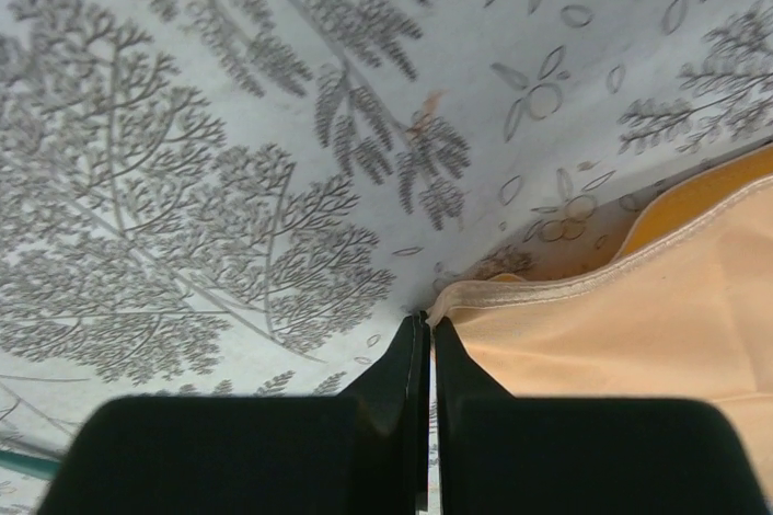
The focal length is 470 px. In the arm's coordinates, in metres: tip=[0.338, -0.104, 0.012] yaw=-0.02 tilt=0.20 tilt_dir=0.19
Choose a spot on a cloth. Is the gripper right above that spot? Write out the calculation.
Cloth: pixel (270, 158)
Going straight down, the gripper lands at: (428, 313)
Offset right in the image ≈ -0.033 m
Offset up in the image ≈ 0.063 m
Image right, in the arm's axes = (cos(yaw), sin(yaw)) = (cos(-0.02), sin(-0.02)) = (1.000, -0.020)
Image up, in the arm's axes = (-sin(yaw), cos(yaw)) = (0.020, 1.000)
Move = offset right × image right + offset up × image up = -0.033 × (1.000, -0.020) + 0.063 × (0.020, 1.000) = (-0.032, 0.064) m
Goal = tip + move = (0.338, -0.104) + (-0.032, 0.064) = (0.306, -0.040) m
Length of the move = √((-0.032)² + 0.064²) = 0.072 m
Lined up (within 0.02 m)? 0.072 ≥ 0.02, so no
